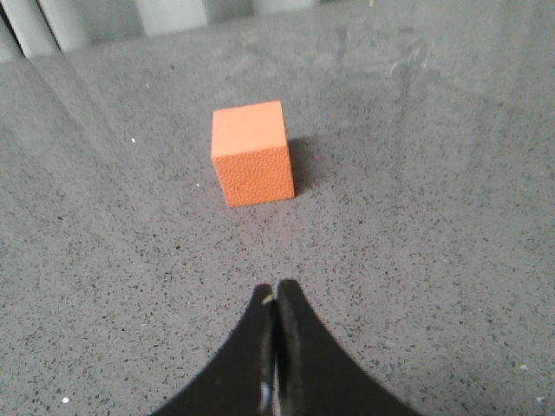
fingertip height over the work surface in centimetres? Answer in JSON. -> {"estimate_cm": 15.9}
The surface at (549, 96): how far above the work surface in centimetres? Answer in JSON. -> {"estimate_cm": 0.0}
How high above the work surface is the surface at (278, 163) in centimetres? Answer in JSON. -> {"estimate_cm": 4.2}
